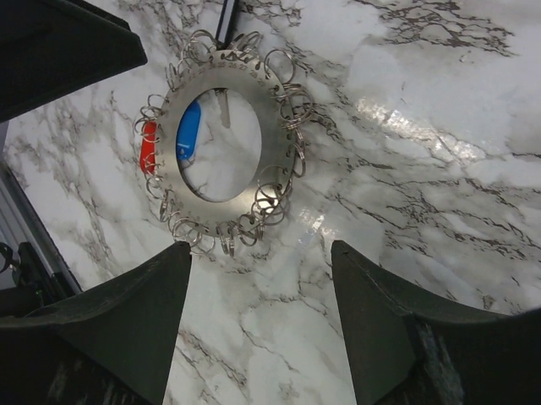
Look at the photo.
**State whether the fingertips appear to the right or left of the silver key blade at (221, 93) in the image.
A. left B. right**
B

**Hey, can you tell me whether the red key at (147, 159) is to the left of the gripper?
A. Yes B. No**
A

